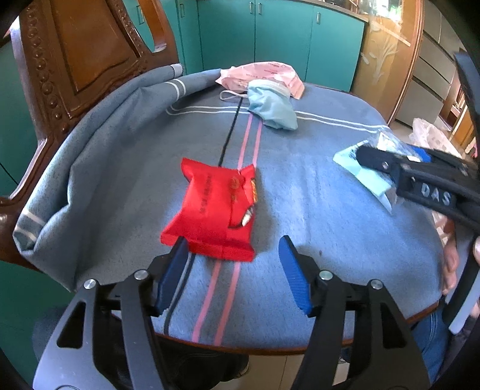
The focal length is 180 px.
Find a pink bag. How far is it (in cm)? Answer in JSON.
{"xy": [263, 74], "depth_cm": 25.2}
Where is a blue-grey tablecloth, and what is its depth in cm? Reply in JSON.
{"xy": [330, 234], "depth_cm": 13.5}
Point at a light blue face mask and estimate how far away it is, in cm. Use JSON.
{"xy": [271, 104], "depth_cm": 19.6}
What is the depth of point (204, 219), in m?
0.120
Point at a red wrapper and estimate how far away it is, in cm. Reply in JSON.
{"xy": [214, 211], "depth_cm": 12.3}
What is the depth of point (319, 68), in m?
1.109
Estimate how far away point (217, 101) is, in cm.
26.3
